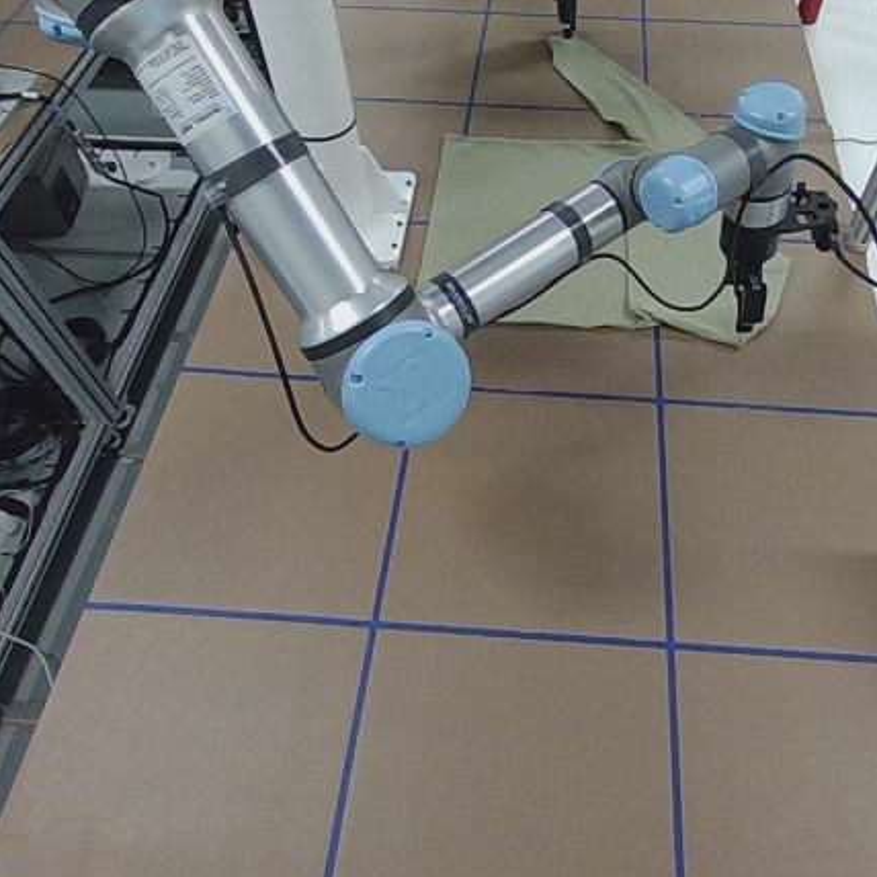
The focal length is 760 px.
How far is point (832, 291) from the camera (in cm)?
138.8
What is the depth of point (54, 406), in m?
2.02
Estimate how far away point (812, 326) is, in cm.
134.0
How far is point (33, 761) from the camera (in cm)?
92.8
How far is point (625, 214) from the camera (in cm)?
89.4
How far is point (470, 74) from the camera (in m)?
1.79
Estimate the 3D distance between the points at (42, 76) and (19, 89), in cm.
6.6
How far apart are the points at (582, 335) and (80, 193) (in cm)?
212.9
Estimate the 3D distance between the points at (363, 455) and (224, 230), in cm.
58.9
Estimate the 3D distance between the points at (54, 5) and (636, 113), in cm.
129.2
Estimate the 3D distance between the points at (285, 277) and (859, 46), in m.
2.02
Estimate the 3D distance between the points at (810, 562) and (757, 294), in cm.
40.4
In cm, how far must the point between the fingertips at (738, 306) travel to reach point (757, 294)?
11.6
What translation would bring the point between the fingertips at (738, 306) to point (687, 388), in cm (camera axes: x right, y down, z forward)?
-2.9, 10.9, 19.4
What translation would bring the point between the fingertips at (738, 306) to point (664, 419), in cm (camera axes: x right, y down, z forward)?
-7.3, 16.0, 15.9
